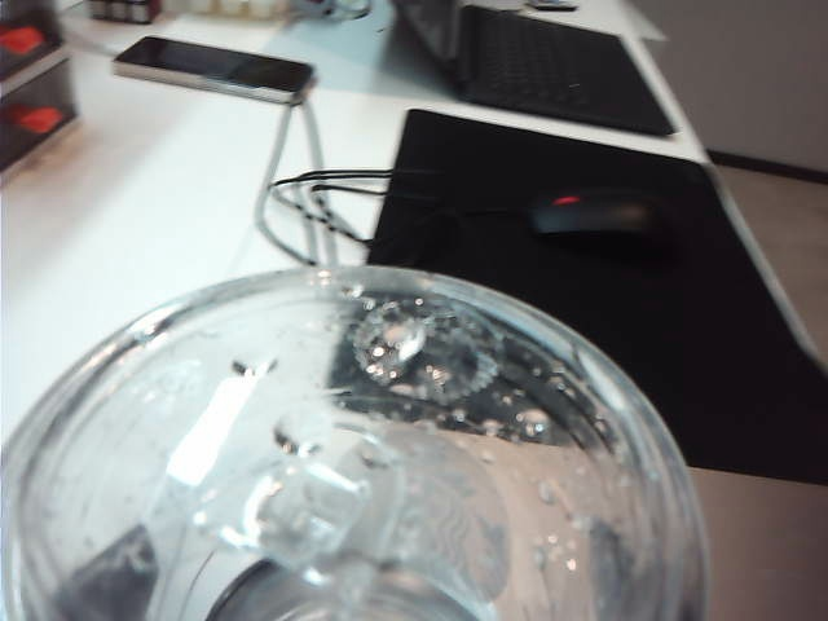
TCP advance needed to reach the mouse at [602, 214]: 322 mm
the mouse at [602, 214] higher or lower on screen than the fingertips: higher
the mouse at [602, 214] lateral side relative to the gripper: right
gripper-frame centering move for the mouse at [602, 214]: right: 128 mm and down: 57 mm
